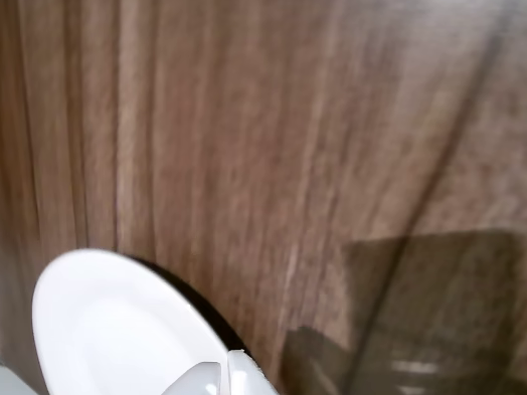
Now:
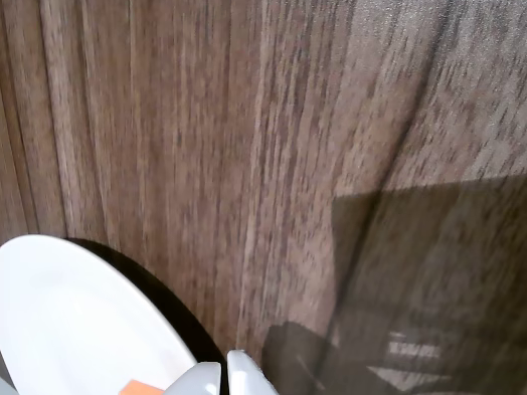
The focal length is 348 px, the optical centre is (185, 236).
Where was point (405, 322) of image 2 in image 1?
[429, 340]
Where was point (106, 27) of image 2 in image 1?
[176, 80]
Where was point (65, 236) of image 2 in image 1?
[116, 252]
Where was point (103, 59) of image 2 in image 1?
[170, 105]
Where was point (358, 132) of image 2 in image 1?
[393, 180]
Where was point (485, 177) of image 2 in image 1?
[498, 223]
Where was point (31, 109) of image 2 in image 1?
[96, 139]
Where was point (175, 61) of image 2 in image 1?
[237, 112]
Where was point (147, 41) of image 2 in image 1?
[213, 94]
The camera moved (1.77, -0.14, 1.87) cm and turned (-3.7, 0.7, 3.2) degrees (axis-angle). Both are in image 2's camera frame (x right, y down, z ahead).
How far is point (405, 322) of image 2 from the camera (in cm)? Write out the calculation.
Match in image 1: (429, 340)
Lens distortion: small
Corrected for the turn = (429, 340) rotated by (3.7, -0.7, -3.2) degrees = (424, 302)
Disparity in y = 302 − 322 = -20 px
Pixels from centre = 302 − 236 = 66 px
Depth = (focal length × move down − pixels from centre × move ahead) ÷ disparity = (348 × (-0.14) − 66 × 1.87) ÷ (-20) = (-48.72 − 123.42) ÷ (-20) = -172.14 ÷ (-20) = 8.6 cm
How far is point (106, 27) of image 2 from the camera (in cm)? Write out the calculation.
Match in image 1: (176, 80)
Lens distortion: small
Corrected for the turn = (176, 80) rotated by (3.7, -0.7, -3.2) degrees = (162, 53)
Disparity in x = 162 − 106 = 56 px
Pixels from centre = 162 − 185 = -23 px
Depth = (focal length × move right − pixels from centre × move ahead) ÷ disparity = (348 × 1.77 − (-23) × 1.87) ÷ 56 = (615.96 − (-43.01)) ÷ 56 = 658.97 ÷ 56 = 11.8 cm
